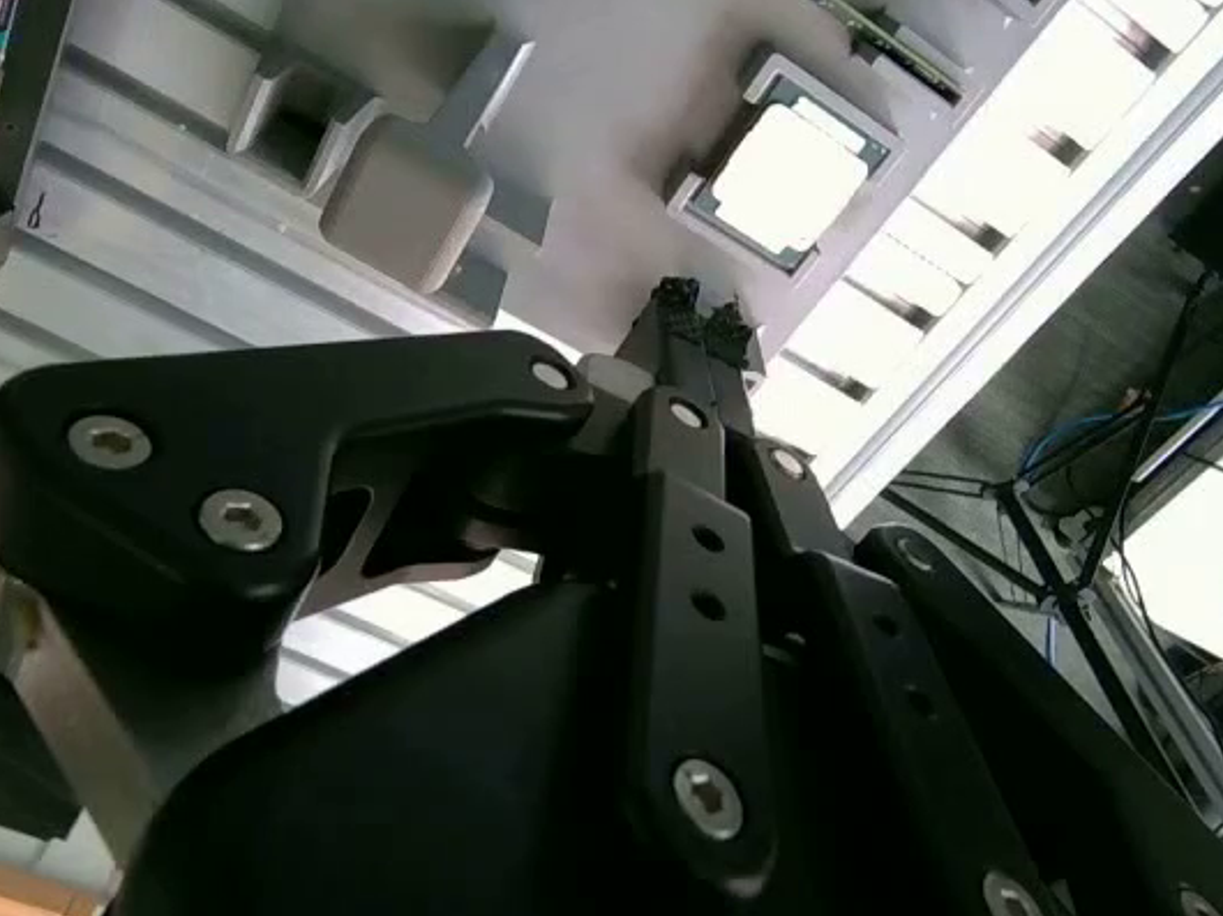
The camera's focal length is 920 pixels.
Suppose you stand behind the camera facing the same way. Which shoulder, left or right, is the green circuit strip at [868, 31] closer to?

Right

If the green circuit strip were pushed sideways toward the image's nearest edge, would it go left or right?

Right

